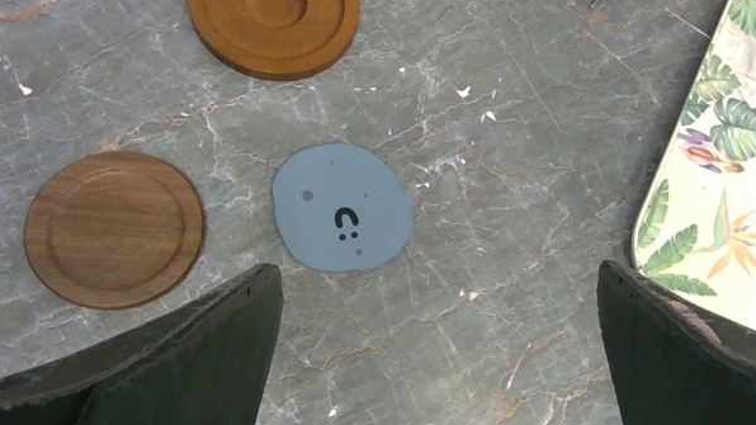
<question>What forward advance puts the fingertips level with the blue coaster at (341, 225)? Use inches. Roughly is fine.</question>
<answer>5 in.</answer>
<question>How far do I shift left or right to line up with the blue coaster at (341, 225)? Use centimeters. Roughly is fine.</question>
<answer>6 cm to the left.</answer>
